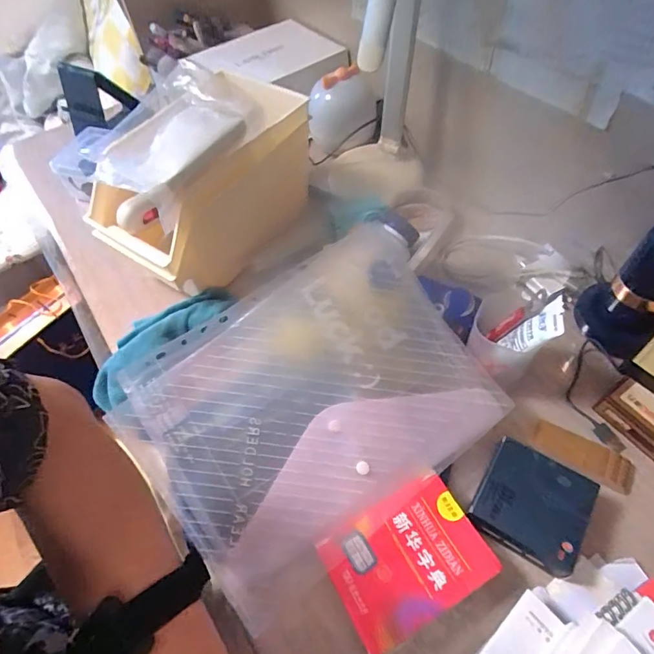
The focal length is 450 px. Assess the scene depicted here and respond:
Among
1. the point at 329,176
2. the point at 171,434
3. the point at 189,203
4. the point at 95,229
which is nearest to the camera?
the point at 171,434

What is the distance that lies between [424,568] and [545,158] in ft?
1.569

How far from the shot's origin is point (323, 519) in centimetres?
41.5

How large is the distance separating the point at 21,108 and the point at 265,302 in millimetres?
1234

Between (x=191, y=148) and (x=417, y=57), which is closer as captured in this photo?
(x=191, y=148)

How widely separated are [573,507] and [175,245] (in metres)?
0.490

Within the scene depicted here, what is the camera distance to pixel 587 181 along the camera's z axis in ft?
1.671

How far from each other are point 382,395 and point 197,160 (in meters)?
0.308

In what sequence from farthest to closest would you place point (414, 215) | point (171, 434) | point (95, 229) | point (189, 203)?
point (414, 215) > point (95, 229) > point (189, 203) > point (171, 434)

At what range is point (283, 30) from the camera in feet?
2.497

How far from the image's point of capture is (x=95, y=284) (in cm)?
68.4

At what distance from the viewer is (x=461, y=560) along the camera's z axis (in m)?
0.388

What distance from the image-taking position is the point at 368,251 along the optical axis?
44.9cm

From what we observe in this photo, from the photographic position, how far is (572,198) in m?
0.529

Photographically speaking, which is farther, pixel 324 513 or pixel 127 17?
pixel 127 17

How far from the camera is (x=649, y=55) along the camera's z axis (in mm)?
410

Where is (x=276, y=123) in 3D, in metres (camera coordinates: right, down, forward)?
(-0.060, -0.243, 0.532)

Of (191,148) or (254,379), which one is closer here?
(254,379)

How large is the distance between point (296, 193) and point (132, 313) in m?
0.303

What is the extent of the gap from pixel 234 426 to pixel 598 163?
1.593ft

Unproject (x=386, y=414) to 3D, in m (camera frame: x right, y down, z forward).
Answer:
(0.058, 0.085, 0.435)

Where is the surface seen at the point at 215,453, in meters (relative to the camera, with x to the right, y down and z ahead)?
(-0.106, 0.121, 0.425)

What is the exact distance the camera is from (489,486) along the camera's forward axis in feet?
1.380
